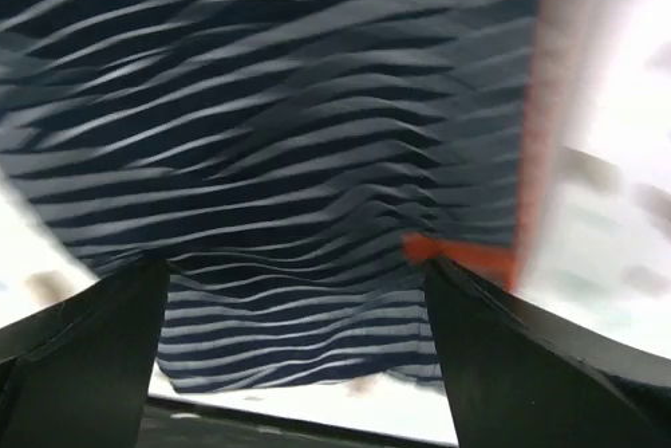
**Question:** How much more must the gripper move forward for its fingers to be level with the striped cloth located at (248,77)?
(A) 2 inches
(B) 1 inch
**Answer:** B

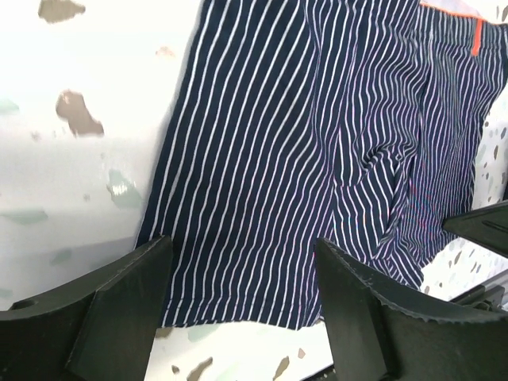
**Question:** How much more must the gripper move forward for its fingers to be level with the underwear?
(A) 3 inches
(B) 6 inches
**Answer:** A

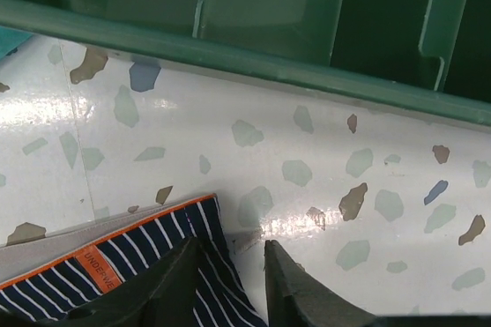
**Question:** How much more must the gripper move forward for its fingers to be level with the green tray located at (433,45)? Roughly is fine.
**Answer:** 3 inches.

